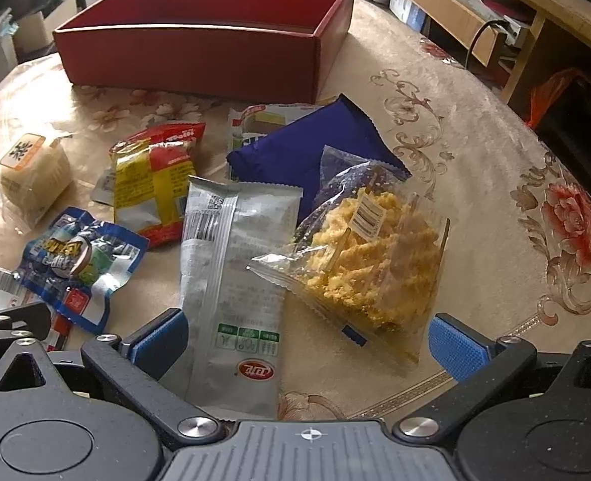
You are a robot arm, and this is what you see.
[request] Check which of the silver packet near (x=236, y=271) and the red box near (x=206, y=40) is farther from the camera.
[reply] The red box.
[request] camera to the point at (x=319, y=283) distance pls
[reply] 18.5cm.
[request] the camera and the point at (x=285, y=73) less than 50cm apart? Answer yes or no.
[reply] Yes.
[request] Estimate the distance that separates the red box near (x=206, y=40) and the point at (x=241, y=300).
[reply] 20.0cm.
[request] i need the depth for the point at (x=184, y=383)
[reply] 16.8cm.
[request] I'm wondering how far the point at (x=285, y=73) is from the silver packet near (x=236, y=271).
[reply] 16.3cm.
